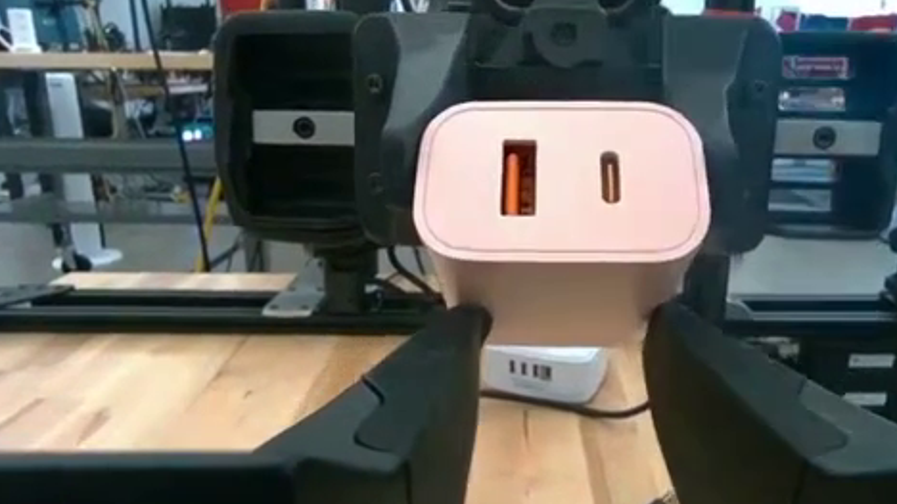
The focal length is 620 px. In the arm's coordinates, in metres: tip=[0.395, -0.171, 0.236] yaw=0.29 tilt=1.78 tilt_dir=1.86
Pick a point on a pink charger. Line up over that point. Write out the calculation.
Pink charger: pixel (562, 179)
Going straight down, the gripper lands at: (570, 332)
Gap right in the picture ~ -0.002 m
Gap up in the picture ~ -0.011 m, after correcting for the viewing angle (in raw pixels, the point is above the landing spot)
Picture right, in the arm's axes = (cos(yaw), sin(yaw)) = (cos(0.29), sin(0.29)) = (0.958, 0.286)
Picture up, in the arm's axes = (-sin(yaw), cos(yaw)) = (-0.286, 0.958)
Move = gap right * picture right + gap up * picture up = -0.002 * (0.958, 0.286) + (-0.011) * (-0.286, 0.958) = (0.001, -0.011) m
Goal = tip + move = (0.395, -0.171) + (0.001, -0.011) = (0.396, -0.182) m
Length of the move = sqrt(0.001**2 + (-0.011)**2) = 0.011 m
Lined up before the move (within 0.02 m)? 0.011 < 0.02, so yes
